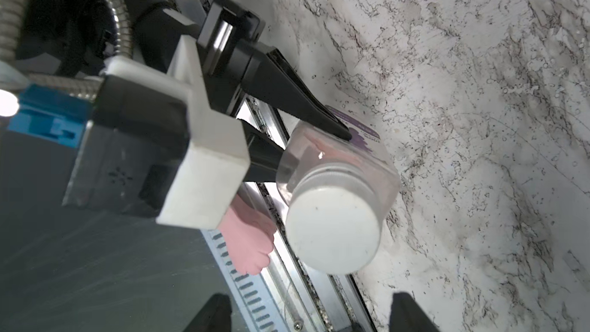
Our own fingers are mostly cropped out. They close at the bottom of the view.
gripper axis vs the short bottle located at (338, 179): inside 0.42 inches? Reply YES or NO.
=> NO
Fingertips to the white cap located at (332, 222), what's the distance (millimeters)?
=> 36 millimeters
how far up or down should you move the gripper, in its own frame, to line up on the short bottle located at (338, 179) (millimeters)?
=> up 23 millimeters
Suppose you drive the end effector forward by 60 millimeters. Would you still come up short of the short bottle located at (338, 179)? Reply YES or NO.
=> NO
